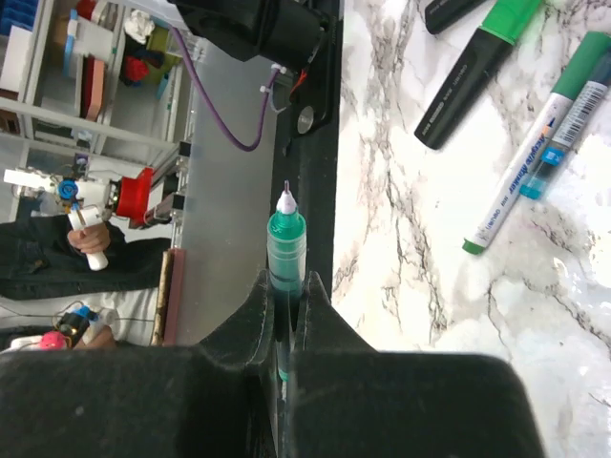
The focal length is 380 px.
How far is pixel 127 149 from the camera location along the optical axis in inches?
87.77

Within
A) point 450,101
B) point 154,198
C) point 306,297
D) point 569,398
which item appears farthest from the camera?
point 154,198

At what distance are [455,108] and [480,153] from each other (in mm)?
33

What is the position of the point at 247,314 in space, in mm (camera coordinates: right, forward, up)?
(-16, 100, -22)

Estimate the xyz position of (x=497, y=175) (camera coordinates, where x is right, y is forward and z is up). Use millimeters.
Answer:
(110, 216, 32)

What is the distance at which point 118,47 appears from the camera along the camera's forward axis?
1.927m

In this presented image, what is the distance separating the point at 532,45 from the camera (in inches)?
8.26

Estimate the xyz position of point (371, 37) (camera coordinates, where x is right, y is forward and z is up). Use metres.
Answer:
(0.057, 0.335, 0.174)

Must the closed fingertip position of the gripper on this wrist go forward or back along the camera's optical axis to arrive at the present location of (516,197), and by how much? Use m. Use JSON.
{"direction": "forward", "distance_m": 0.054}

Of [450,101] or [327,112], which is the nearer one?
[450,101]

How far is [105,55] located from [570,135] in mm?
2257

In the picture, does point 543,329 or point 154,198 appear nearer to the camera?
point 543,329

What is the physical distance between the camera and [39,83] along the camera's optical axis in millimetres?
1842

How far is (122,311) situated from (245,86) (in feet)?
2.460

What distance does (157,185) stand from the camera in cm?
97.5

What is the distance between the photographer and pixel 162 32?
6.427 feet

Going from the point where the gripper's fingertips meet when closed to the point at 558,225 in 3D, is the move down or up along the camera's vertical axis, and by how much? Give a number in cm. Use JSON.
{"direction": "up", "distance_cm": 2.2}

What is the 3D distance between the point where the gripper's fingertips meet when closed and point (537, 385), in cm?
13.6

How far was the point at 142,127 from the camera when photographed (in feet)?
7.326

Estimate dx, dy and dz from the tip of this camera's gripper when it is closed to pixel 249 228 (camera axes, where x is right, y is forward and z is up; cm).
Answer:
(-7.0, 34.2, 2.3)

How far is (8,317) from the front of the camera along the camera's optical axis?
1025 mm

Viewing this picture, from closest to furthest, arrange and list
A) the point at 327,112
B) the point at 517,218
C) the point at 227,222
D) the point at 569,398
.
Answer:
the point at 569,398 → the point at 517,218 → the point at 327,112 → the point at 227,222

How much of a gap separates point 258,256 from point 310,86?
20.4 cm

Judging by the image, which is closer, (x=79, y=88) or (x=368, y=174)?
(x=368, y=174)

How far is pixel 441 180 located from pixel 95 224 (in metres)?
0.982

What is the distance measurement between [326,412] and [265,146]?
47.3 cm

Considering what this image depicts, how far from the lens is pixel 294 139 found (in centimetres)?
42.4
